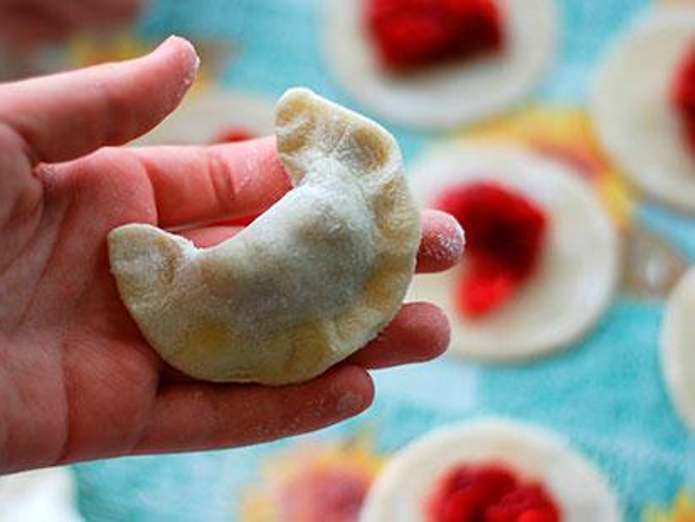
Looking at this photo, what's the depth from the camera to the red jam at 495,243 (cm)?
It's about 63.8 cm away.
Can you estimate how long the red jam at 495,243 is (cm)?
close to 4.5 cm
